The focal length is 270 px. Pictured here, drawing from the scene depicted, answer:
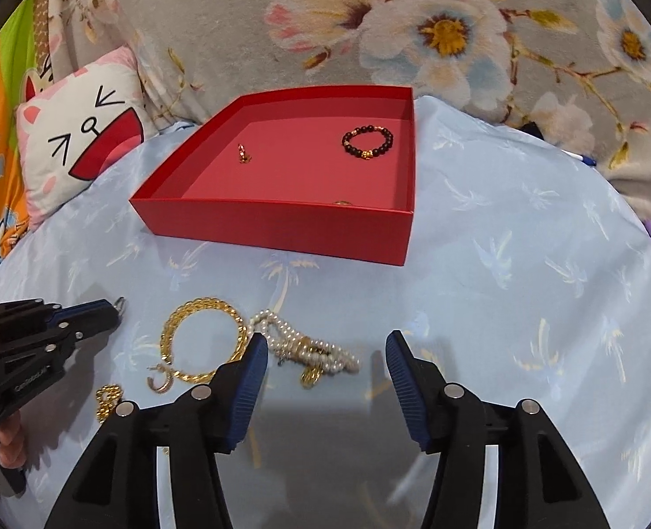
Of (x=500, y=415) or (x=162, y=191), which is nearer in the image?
(x=500, y=415)

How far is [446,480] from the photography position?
42mm

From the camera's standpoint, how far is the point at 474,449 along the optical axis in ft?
0.162

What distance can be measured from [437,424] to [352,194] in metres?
0.197

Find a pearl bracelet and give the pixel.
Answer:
(312, 350)

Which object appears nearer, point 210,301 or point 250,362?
point 250,362

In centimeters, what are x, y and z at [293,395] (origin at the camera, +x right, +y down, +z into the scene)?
(-1.6, 6.6, 12.6)

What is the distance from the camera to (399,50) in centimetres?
28.6

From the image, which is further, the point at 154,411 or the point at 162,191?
the point at 162,191

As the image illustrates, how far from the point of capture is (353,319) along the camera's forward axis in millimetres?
155

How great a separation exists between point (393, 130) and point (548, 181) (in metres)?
0.192

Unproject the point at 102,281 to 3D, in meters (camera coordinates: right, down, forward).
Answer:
(-0.211, 0.014, 0.195)

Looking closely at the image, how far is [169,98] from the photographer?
45.1 cm

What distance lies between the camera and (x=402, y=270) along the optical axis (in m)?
0.177

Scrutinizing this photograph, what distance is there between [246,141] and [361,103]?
0.158 metres

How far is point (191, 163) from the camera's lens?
271 mm

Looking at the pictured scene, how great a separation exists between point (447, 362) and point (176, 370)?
15.6cm

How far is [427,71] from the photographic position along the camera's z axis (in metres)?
0.298
